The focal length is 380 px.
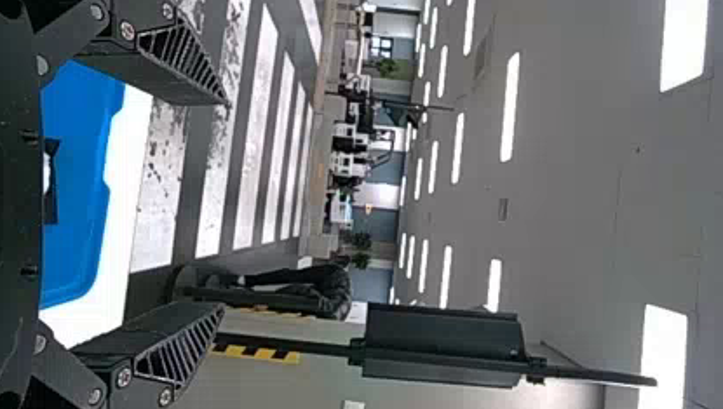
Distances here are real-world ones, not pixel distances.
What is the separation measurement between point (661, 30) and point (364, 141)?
8039 mm

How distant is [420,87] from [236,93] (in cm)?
755.1

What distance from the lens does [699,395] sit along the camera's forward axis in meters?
1.690

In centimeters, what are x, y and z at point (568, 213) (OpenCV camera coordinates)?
(162.9, 6.9, 295.7)

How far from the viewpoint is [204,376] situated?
2309mm

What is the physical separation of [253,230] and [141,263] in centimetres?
190.9

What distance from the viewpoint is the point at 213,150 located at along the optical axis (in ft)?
8.576

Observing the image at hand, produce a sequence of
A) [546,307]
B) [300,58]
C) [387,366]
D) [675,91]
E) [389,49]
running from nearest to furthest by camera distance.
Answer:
[387,366]
[675,91]
[546,307]
[300,58]
[389,49]

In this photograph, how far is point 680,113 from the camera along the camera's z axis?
6.450ft

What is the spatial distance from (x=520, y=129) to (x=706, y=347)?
2.877 metres

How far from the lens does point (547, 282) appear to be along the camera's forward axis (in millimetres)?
3155

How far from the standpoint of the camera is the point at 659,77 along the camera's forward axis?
2.149 m

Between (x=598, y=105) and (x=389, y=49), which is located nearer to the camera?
(x=598, y=105)

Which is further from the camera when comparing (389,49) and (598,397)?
(389,49)

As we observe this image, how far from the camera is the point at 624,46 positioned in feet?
8.238

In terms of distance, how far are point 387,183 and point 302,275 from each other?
808.0 cm

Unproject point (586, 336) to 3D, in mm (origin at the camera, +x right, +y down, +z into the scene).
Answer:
(1523, 899, 2543)

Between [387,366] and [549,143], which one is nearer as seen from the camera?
[387,366]

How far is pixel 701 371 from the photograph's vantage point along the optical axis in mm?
1692

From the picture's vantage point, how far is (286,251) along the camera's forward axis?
566.2 centimetres

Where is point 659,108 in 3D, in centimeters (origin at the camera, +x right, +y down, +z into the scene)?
(168.4, -54.3, 211.9)

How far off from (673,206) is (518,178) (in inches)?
83.93

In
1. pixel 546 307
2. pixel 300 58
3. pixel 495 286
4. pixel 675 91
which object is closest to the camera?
pixel 675 91
